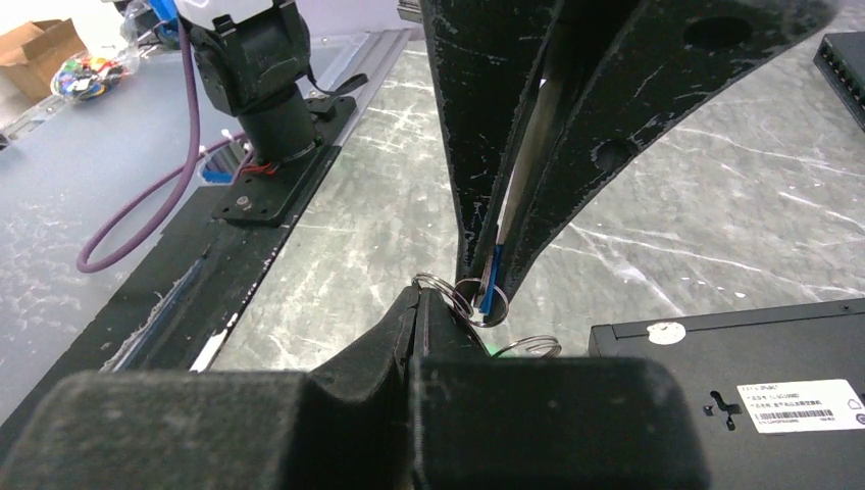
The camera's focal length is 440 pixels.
The black box located at (770,347): how far in front of the fingers, along the direction the hand points? -> 16 millimeters.
Does the end effector need a leftward or rightward shift to align with the black box located at (770,347)? -> Right.
